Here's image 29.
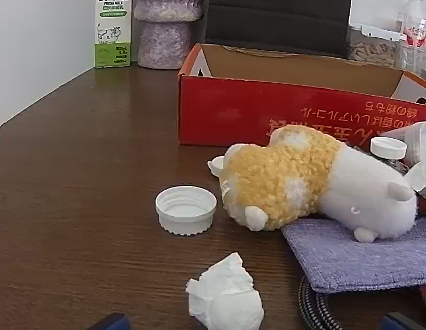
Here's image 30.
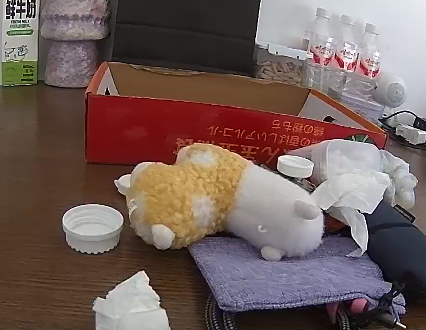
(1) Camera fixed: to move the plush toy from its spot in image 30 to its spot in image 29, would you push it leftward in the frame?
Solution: no
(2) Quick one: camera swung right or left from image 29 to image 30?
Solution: right
